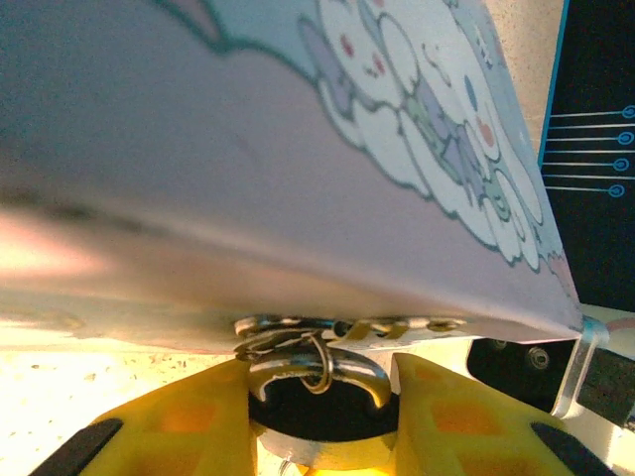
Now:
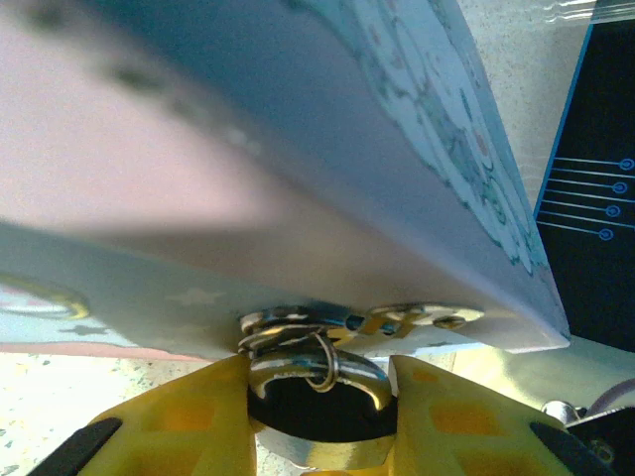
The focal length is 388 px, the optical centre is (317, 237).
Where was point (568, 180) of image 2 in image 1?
[568, 138]
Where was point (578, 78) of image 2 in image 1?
[567, 26]
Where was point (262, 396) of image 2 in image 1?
moved
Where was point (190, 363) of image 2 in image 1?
hidden
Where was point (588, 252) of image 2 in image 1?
[600, 212]
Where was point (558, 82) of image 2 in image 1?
[544, 32]
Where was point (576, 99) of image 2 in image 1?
[567, 49]
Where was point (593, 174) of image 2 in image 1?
[595, 127]
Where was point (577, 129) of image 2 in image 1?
[572, 81]
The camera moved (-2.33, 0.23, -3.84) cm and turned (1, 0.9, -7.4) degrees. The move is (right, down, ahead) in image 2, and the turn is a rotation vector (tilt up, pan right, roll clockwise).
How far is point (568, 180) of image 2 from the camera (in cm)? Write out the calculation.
In image 1: (568, 138)
Lens distortion: small
With the camera's turn undone = (568, 138) rotated by (-1, -0.9, 7.4) degrees = (569, 178)
Shift in y = 178 - 180 = -2 px, too small to triangulate
Depth ≈ 61.8 cm
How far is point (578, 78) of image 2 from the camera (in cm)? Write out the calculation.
In image 1: (567, 26)
Lens distortion: small
With the camera's turn undone = (567, 26) rotated by (-1, -0.9, 7.4) degrees = (580, 70)
Shift in y = 70 - 78 = -8 px, too small to triangulate
Depth ≈ 63.4 cm
